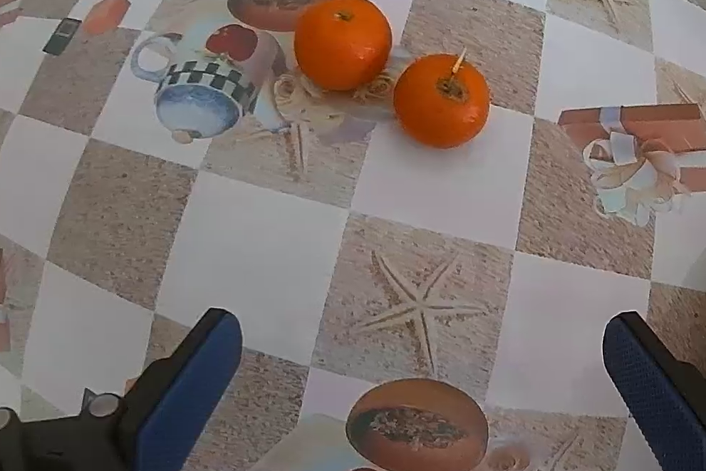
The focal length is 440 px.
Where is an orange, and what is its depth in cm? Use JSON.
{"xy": [341, 43], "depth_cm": 15.8}
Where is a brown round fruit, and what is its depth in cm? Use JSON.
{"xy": [417, 426], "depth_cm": 14.6}
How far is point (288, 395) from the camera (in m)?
0.14
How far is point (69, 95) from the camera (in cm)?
16.9
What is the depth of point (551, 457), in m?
0.15
